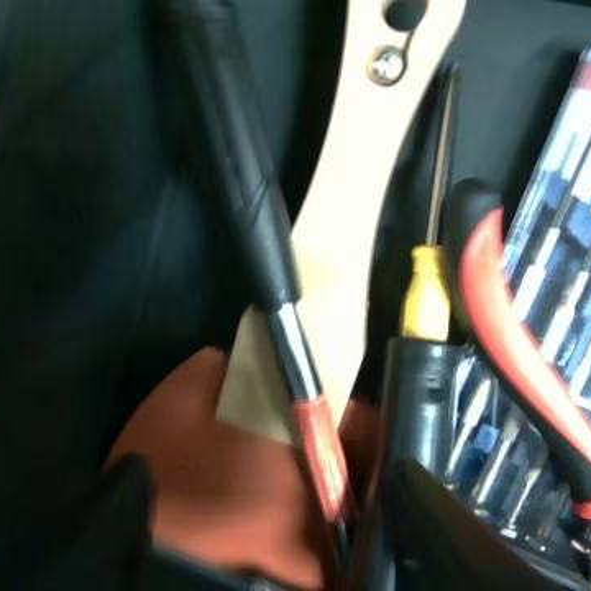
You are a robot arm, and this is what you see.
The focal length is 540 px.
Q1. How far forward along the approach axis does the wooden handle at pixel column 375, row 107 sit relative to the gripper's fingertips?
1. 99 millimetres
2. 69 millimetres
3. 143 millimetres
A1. 2. 69 millimetres

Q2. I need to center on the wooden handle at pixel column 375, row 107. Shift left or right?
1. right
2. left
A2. 1. right

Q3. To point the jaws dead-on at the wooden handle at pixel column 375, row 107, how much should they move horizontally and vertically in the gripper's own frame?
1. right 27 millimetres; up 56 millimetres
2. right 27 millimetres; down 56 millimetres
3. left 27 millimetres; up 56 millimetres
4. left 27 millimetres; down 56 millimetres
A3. 1. right 27 millimetres; up 56 millimetres

